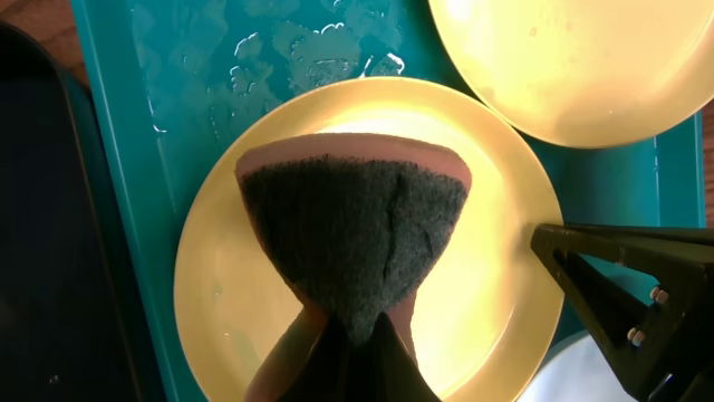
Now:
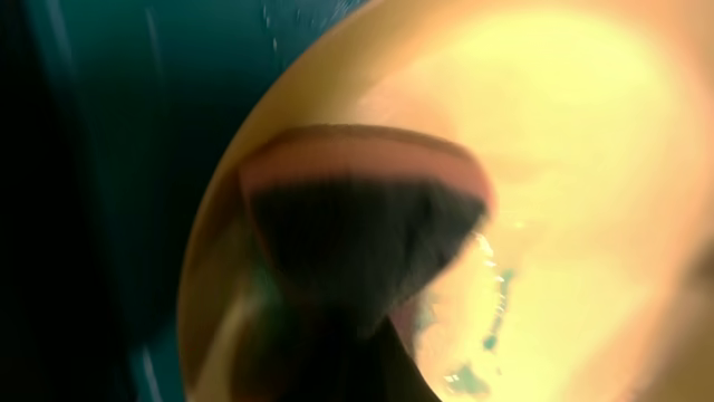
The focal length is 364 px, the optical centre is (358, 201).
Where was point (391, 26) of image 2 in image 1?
[284, 127]
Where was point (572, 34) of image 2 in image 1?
[390, 117]
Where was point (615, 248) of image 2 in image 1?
[459, 240]
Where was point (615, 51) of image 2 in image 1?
[419, 123]
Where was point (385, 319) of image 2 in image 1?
on the gripper
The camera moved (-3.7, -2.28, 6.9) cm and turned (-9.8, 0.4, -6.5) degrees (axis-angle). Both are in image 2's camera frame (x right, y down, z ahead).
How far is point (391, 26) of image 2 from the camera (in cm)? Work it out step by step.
In image 1: (284, 127)
Lens distortion: small
Without the rotation = (284, 127) rotated by (9.8, -0.4, 6.5) degrees = (290, 50)
Disparity in x = 290 − 391 = -101 px
Pixels from centre = 290 − 358 = -68 px
Depth = (focal length × move right − pixels from centre × move ahead) ÷ disparity = (364 × (-3.7) − (-68) × 6.9) ÷ (-101) = (-1346.8 − (-469.2)) ÷ (-101) = -877.6 ÷ (-101) = 8.7 cm
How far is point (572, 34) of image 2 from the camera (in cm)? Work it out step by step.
In image 1: (390, 117)
Lens distortion: small
Without the rotation = (390, 117) rotated by (9.8, -0.4, 6.5) degrees = (403, 53)
Disparity in x = 403 − 572 = -169 px
Pixels from centre = 403 − 358 = 45 px
Depth = (focal length × move right − pixels from centre × move ahead) ÷ disparity = (364 × (-3.7) − 45 × 6.9) ÷ (-169) = (-1346.8 − 310.5) ÷ (-169) = -1657.3 ÷ (-169) = 9.8 cm
